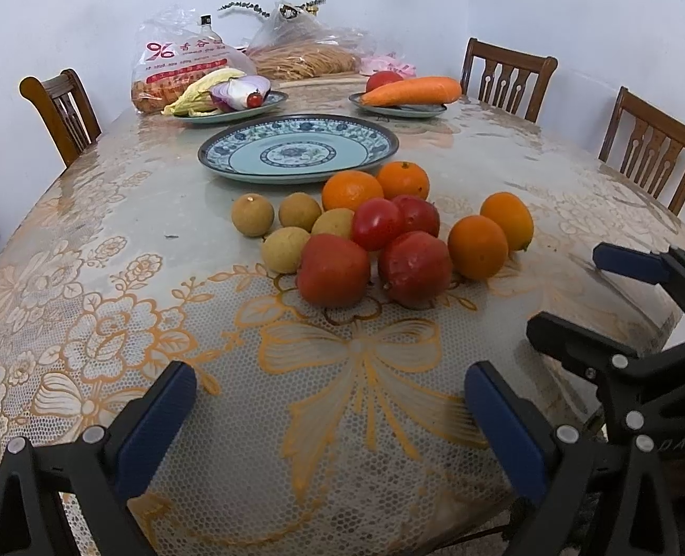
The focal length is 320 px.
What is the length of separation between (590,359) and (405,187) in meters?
0.142

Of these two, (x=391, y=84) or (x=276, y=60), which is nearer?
(x=391, y=84)

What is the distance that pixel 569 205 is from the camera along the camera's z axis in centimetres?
24.0

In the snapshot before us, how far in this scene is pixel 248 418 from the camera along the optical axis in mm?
104

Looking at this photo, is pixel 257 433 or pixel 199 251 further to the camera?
pixel 199 251

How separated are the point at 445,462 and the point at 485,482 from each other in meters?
0.017

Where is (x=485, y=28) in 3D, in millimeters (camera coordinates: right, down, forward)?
(728, -1231, 1119)

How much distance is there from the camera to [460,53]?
130.2cm

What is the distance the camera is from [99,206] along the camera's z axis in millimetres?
220

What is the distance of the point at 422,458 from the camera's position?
94mm

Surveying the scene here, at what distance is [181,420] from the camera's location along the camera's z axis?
90 millimetres

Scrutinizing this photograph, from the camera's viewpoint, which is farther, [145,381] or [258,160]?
[258,160]

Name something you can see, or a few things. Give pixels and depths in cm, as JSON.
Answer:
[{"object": "empty plate", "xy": [298, 147], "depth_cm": 28.3}]

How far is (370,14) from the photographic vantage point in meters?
1.034

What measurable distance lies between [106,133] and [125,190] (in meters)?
0.371

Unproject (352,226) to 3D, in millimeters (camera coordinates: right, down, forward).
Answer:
(5, -23, 145)

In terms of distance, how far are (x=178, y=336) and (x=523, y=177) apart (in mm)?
321

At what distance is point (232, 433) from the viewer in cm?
9.9
